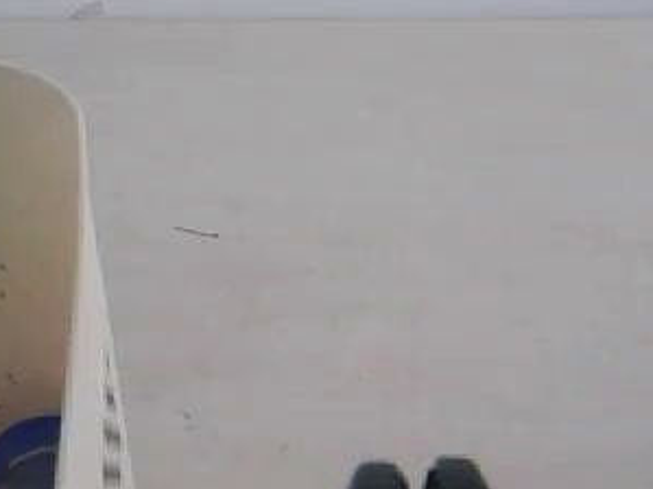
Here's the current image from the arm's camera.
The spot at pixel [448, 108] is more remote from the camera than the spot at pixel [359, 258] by 10.5 cm.
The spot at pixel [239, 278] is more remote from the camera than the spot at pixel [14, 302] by 11.5 cm.
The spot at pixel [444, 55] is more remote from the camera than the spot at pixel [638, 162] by 10.9 cm.
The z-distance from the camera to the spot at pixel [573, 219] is 46.7 cm.
